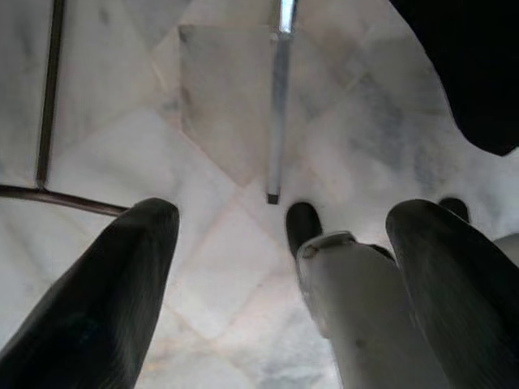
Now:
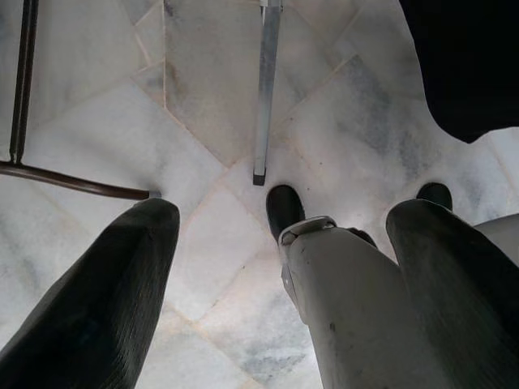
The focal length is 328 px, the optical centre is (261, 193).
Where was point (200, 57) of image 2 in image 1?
[213, 81]
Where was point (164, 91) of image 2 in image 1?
[179, 114]
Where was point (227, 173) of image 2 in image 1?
[241, 193]
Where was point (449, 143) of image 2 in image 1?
[465, 157]
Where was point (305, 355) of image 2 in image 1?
[322, 374]
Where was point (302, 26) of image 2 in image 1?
[313, 46]
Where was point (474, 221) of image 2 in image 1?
[495, 236]
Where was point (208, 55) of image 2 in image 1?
[220, 78]
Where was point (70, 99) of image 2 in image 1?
[91, 125]
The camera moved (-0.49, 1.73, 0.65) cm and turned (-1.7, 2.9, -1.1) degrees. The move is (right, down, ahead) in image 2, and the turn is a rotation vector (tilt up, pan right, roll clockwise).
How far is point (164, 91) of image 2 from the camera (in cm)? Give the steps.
Same point in image 1: (179, 114)
Lens distortion: small
With the camera's turn undone = (179, 114) rotated by (1.7, -2.9, 1.1) degrees = (162, 101)
Shift in y = 101 - 91 = 10 px
Pixels from centre = 101 - 193 = -92 px
Depth = (focal length × move down - pixels from centre × move ahead) / shift = (328 × 1.73 - (-92) × 0.65) / 10 = (567.44 - (-59.8)) / 10 = 627.24 / 10 = 62.7 cm
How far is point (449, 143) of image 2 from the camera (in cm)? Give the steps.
Same point in image 1: (465, 157)
Lens distortion: small
With the camera's turn undone = (465, 157) rotated by (1.7, -2.9, 1.1) degrees = (444, 152)
Shift in y = 152 - 143 = 9 px, too small to triangulate
Depth ≈ 62.5 cm
